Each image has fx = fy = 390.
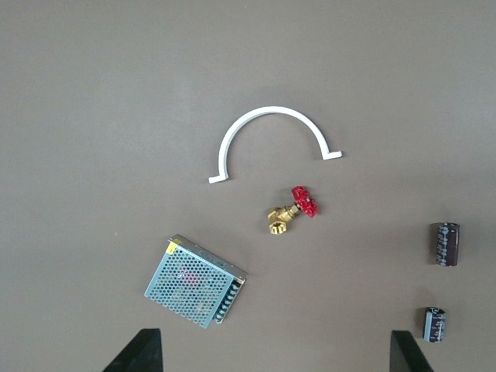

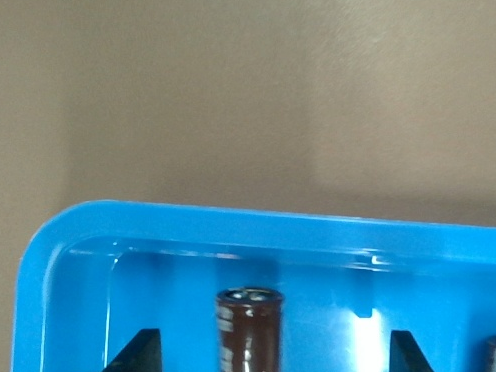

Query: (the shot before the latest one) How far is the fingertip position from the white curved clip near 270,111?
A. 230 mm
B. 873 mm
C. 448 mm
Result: C. 448 mm
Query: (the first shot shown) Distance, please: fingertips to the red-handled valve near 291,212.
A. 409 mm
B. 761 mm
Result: A. 409 mm
